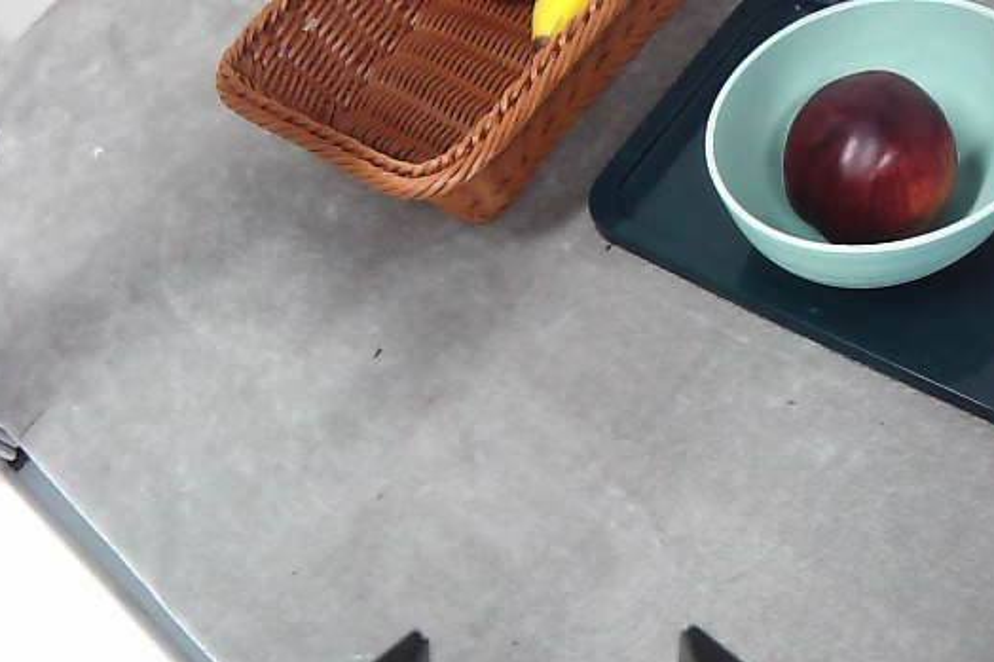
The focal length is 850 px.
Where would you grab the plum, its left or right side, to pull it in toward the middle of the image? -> left
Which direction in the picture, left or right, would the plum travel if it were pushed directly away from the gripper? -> right
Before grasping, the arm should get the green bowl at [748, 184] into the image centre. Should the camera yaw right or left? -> right
